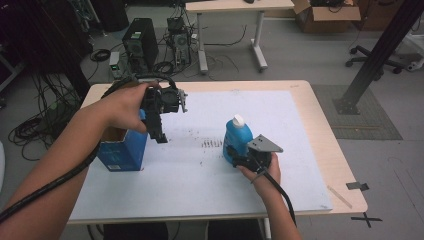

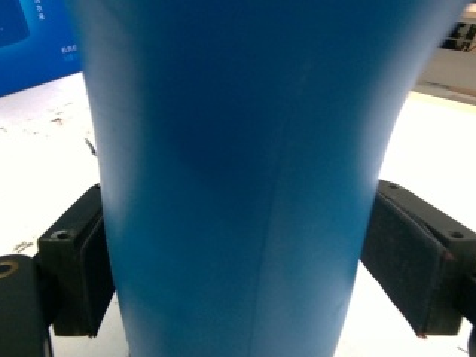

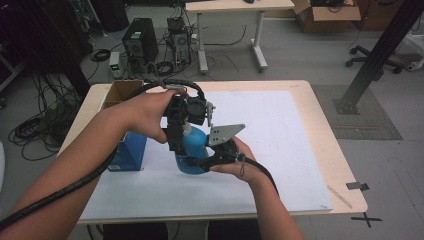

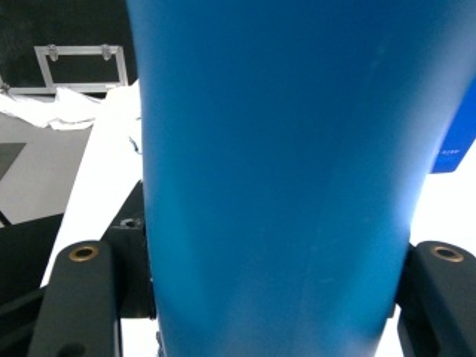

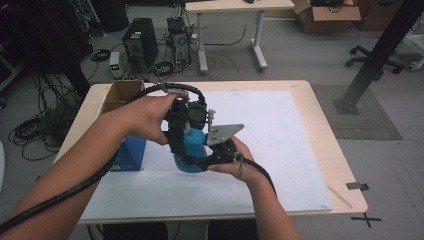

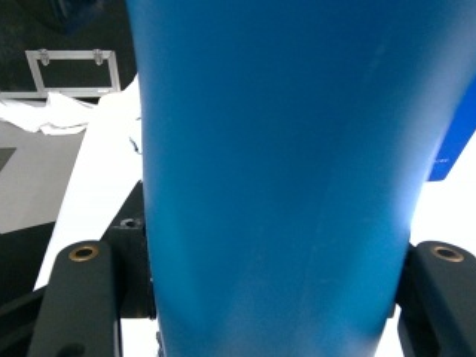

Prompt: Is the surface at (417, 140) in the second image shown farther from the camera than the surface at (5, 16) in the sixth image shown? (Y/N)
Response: N

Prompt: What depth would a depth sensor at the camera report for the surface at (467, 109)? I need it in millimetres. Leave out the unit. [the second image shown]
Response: 338

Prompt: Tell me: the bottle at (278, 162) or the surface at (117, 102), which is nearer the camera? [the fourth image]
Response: bottle at (278, 162)

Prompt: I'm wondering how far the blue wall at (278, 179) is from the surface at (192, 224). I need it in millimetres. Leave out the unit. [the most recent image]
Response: 18

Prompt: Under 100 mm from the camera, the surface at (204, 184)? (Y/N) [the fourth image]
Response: Y

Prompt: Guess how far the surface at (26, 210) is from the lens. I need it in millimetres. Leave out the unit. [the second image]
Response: 184

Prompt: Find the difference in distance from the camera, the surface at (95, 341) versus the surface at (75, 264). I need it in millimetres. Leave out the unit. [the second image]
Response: 58

